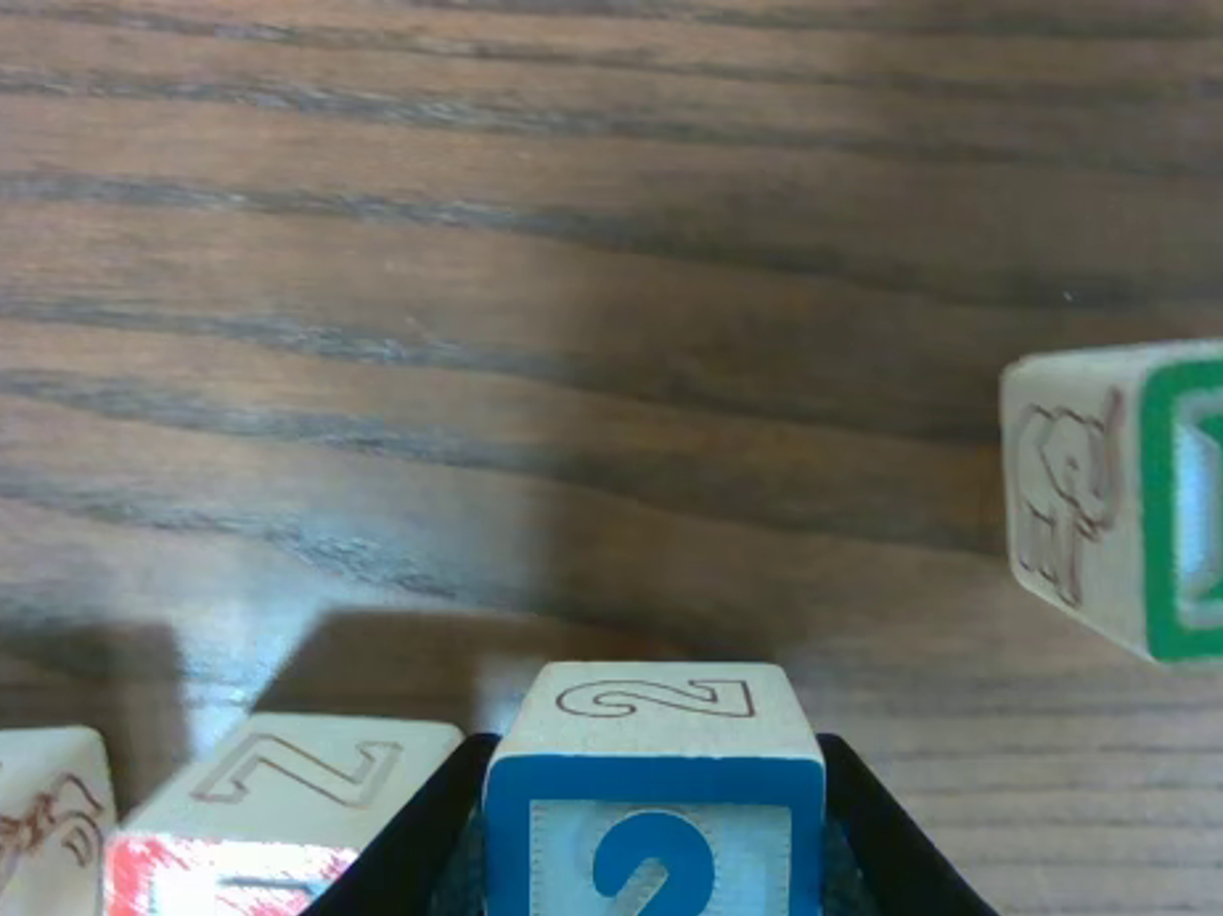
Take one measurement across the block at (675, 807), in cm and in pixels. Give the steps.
Real size ~ 3.0 cm
Edge pixels: (485, 807), (824, 807)
Size in pixels = 824 - 485 = 339 px
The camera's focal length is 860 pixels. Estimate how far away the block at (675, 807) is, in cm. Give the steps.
Distance from the camera = focal length * real size / size in pixels = 860 * 3.0 / 339 = 7.6 cm
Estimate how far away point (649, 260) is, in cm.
10.7
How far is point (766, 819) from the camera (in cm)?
7.5
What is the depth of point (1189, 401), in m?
0.08
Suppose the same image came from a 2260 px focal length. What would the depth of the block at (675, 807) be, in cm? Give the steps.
Distance from the camera = focal length * real size / size in pixels = 2260 * 3.0 / 339 = 20.0 cm
